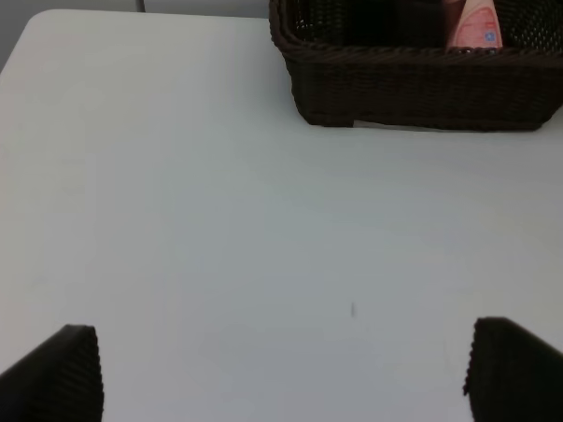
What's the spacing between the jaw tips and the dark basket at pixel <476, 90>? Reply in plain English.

Straight-line range from the fingertips to the dark basket at pixel <476, 90>: 42 centimeters.

